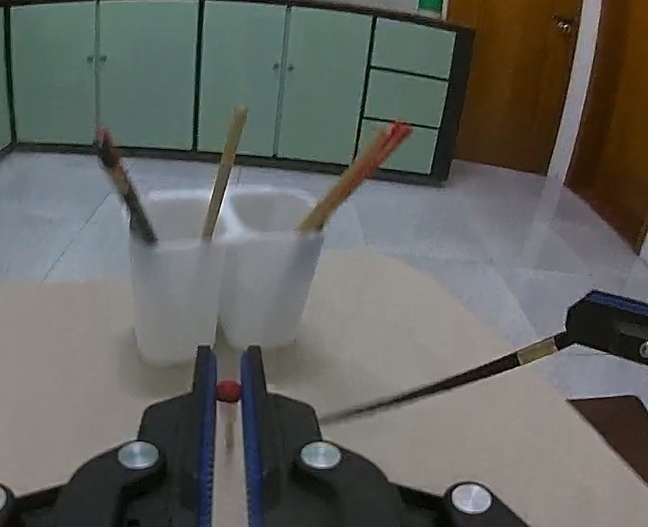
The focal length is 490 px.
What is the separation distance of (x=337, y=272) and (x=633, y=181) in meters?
2.50

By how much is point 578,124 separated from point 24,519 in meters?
3.19

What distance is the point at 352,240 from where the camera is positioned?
1.72 metres

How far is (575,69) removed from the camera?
256.8cm

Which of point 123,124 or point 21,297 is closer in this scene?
point 21,297

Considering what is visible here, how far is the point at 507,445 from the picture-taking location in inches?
14.06

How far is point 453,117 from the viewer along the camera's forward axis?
2.13 m

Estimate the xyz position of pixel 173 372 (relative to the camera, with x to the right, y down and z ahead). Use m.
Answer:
(-0.118, 0.089, 0.370)

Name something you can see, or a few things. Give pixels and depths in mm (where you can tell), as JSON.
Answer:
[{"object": "beige table", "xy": [3, 360], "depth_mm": 335}, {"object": "red-and-bamboo chopstick", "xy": [226, 391]}]

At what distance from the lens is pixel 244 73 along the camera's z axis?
196.3 cm

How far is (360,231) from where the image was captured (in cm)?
179.6

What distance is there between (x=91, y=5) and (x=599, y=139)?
290.6 cm

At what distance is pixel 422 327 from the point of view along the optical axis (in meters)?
0.48

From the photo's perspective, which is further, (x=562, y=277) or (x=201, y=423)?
(x=562, y=277)

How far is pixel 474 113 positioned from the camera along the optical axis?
2.70m

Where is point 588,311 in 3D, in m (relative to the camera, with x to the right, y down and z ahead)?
(0.105, 0.019, 0.169)

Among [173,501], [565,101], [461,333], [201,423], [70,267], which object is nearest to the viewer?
[173,501]

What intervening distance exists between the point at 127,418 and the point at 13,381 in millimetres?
102
